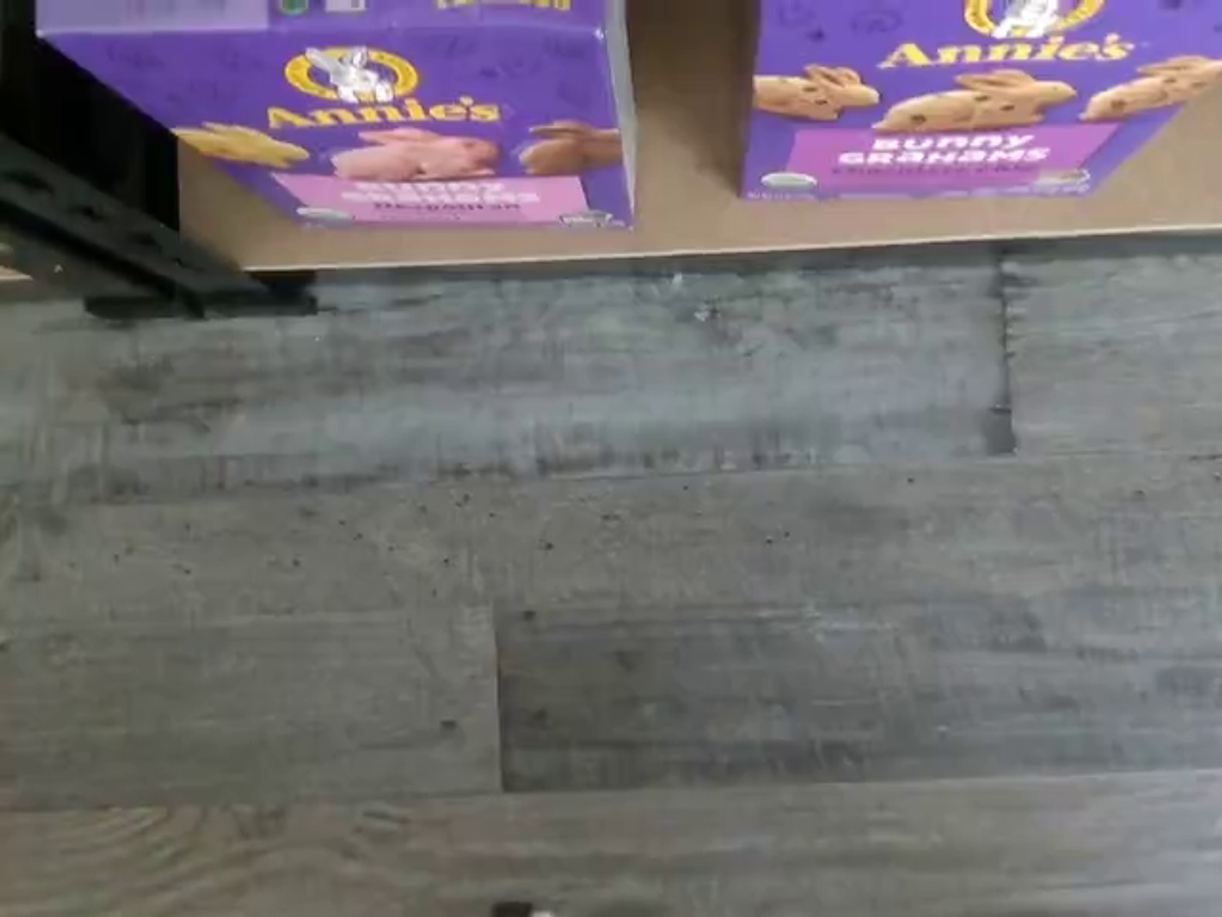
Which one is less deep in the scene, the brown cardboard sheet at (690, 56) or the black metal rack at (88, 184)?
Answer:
the black metal rack
